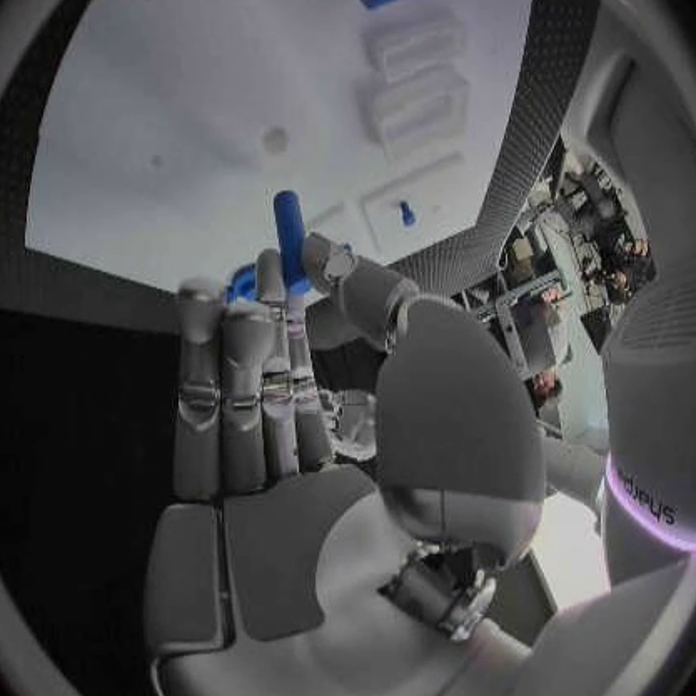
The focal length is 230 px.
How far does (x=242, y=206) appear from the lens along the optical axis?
15.8 cm

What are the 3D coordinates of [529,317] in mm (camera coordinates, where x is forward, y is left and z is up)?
(1115, -1121, 137)

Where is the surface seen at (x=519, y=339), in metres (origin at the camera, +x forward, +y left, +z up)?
(1.112, -1.023, 0.031)

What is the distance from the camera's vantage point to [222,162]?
11.7 cm

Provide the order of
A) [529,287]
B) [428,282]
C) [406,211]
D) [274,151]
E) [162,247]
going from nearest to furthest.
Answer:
[274,151] < [162,247] < [406,211] < [428,282] < [529,287]

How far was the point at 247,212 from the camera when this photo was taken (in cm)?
16.6

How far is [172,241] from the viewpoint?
0.502ft

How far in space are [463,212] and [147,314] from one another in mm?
454

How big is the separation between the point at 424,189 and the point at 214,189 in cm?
19.7

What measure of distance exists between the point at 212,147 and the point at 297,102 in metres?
0.059

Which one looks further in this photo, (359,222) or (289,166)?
(359,222)

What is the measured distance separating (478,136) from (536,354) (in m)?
1.330

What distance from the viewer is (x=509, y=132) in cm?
15.4

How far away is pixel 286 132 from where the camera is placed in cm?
11.8

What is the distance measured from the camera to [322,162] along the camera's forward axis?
150mm

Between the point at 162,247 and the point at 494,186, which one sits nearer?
the point at 162,247

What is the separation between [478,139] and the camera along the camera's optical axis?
0.155m

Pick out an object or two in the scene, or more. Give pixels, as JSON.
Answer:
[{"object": "peg", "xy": [289, 231]}, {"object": "board", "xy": [161, 124]}]
